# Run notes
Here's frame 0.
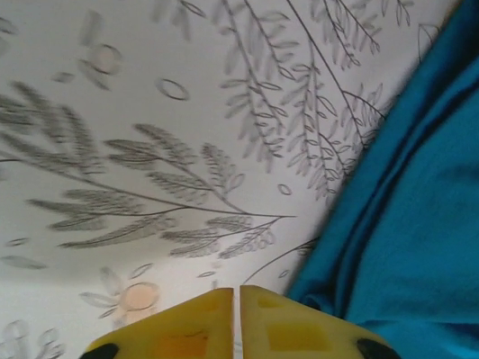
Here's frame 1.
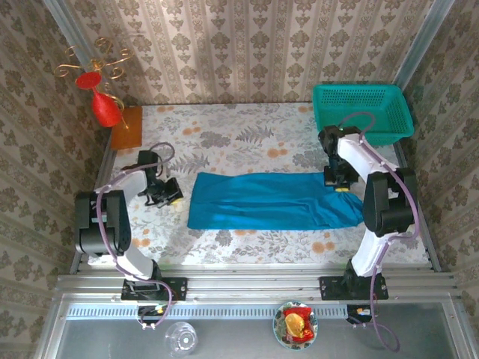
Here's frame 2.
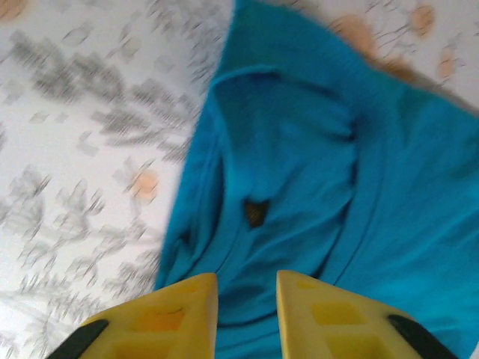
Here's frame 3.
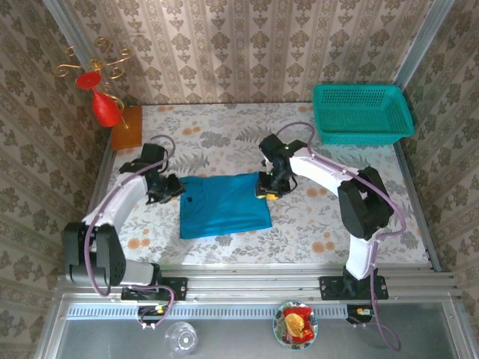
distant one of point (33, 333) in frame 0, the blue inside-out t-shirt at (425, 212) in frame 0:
The blue inside-out t-shirt at (425, 212) in frame 0.
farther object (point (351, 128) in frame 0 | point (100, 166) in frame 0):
Point (351, 128) in frame 0.
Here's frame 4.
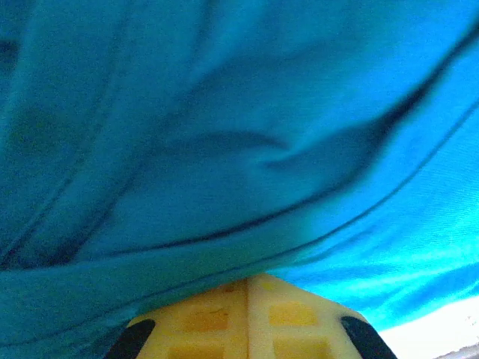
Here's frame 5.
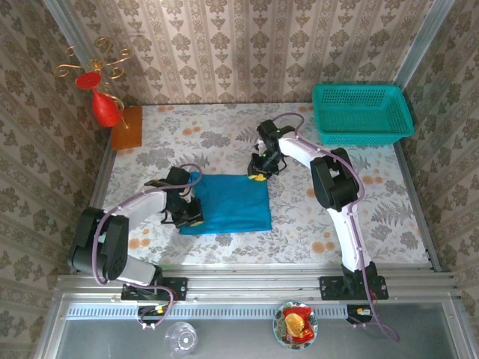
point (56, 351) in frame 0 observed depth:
99 millimeters.
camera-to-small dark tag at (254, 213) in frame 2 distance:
159 millimeters.
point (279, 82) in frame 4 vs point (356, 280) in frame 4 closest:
Point (279, 82) in frame 4.
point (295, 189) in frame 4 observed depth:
80 millimeters.
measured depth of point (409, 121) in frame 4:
82 millimeters.
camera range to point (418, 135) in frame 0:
119 millimeters.
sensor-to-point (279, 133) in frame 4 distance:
73 millimeters.
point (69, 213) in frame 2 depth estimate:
151 millimeters.
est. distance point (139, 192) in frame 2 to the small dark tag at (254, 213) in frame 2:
64 millimeters.
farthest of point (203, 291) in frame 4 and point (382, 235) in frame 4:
Point (382, 235) in frame 4.
